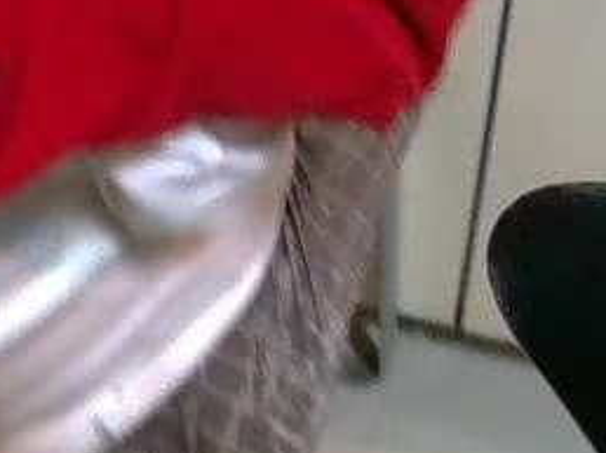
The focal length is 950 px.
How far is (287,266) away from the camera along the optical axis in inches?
12.40

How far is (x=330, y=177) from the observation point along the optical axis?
0.982 feet

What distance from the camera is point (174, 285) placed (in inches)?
11.18

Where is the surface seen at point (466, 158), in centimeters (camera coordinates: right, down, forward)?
(10.6, -4.6, 65.3)

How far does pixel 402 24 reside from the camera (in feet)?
0.756

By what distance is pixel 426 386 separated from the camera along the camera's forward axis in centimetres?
85.4

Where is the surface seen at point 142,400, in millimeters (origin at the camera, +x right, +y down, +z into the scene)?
(-53, 56, 311)

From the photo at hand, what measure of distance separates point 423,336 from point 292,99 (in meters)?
0.680

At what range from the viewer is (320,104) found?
0.223 metres

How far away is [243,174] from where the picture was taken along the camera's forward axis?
0.238m

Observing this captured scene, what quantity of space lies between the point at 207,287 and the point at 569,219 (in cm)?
20.6

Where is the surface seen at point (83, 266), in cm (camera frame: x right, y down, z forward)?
(-6.0, 1.1, 25.5)

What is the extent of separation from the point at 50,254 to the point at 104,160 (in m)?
0.046

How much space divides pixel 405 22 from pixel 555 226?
5.50 inches

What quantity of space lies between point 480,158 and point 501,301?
54.6 cm

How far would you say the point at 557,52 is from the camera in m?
0.559

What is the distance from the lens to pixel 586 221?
9.4 cm
